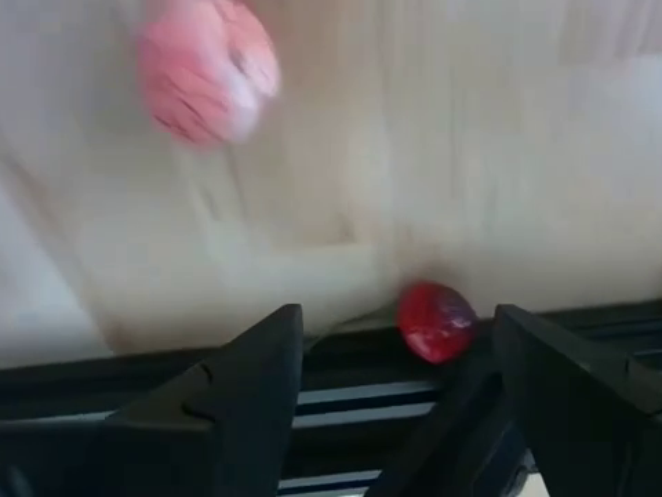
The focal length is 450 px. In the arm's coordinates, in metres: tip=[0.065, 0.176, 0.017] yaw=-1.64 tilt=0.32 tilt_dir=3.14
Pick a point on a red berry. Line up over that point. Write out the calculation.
Red berry: at (435, 312)
Going straight down, the gripper lands at: (402, 251)
Error right in the image ≈ 0.009 m
Error up in the image ≈ -0.013 m
Image right, in the arm's axes = (cos(yaw), sin(yaw)) = (cos(-1.64), sin(-1.64)) = (-0.069, -0.998)
Image up, in the arm's axes = (-sin(yaw), cos(yaw)) = (0.998, -0.069)
Move = error right × image right + error up × image up = 0.009 × (-0.069, -0.998) + (-0.013) × (0.998, -0.069) = (-0.014, -0.008) m
Goal = tip + move = (0.065, 0.176) + (-0.014, -0.008) = (0.051, 0.168) m
Distance to move = √((-0.014)² + (-0.008)²) = 0.016 m
Lined up to begin with (within 0.02 m)? 0.016 < 0.02, so yes
